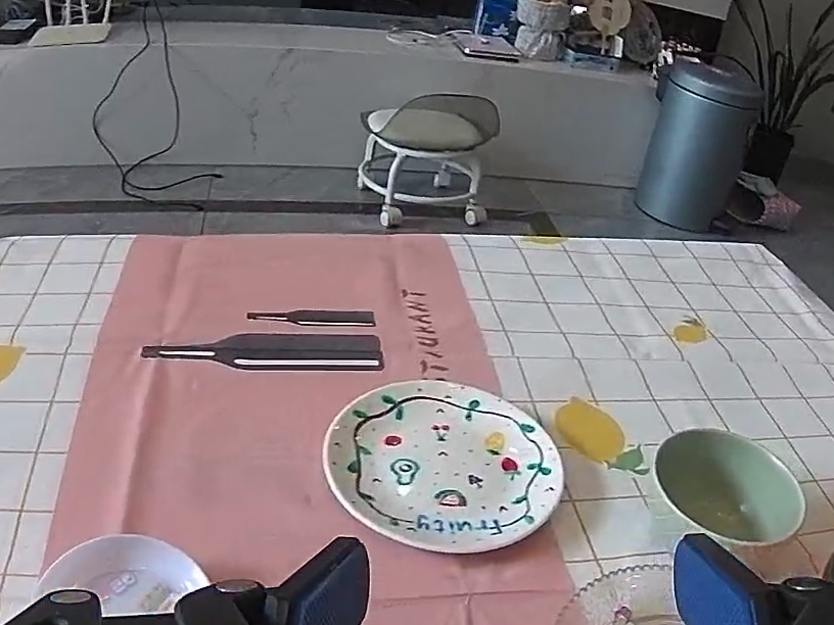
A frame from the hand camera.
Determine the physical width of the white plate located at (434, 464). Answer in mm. Around 148 millimetres
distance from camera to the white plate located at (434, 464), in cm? Around 47 centimetres
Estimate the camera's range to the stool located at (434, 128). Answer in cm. Around 153 centimetres
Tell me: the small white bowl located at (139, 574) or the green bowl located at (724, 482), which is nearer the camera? The small white bowl
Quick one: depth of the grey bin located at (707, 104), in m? Around 1.76 metres
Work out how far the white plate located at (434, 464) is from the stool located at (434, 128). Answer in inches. Around 47 inches
